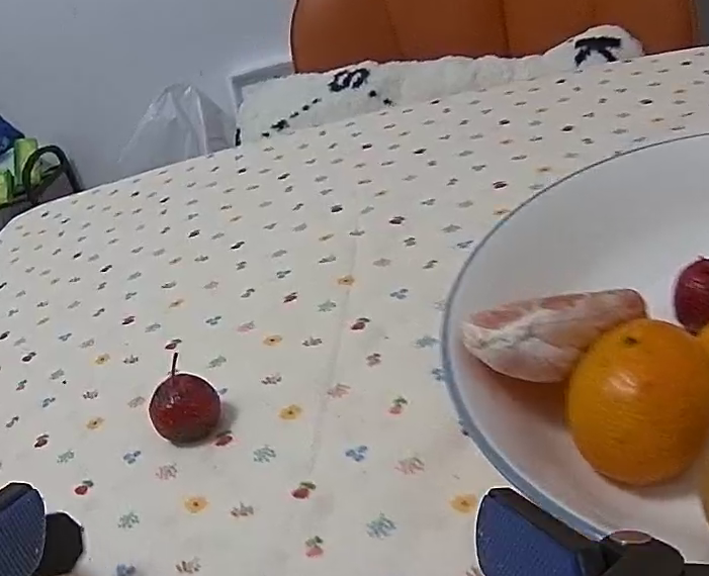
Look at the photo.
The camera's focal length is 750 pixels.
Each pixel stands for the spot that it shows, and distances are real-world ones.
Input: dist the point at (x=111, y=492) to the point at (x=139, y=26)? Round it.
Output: I'd say 66 inches.
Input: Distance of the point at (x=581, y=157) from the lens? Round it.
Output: Maybe 15 inches.
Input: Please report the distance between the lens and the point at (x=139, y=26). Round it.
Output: Its depth is about 68 inches.
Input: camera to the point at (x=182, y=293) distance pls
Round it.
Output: Roughly 15 inches.
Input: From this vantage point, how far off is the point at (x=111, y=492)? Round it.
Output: Its depth is about 10 inches.
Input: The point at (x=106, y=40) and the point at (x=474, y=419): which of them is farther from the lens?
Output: It's the point at (x=106, y=40).
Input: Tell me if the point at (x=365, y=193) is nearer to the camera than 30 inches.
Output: yes
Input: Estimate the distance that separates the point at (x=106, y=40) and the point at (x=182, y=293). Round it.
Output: About 62 inches apart.
